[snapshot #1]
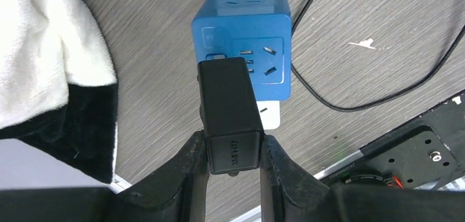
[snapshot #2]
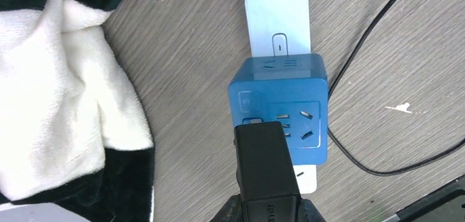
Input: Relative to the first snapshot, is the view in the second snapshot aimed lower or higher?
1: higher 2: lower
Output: 1
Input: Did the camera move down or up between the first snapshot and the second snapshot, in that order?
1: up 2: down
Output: 1
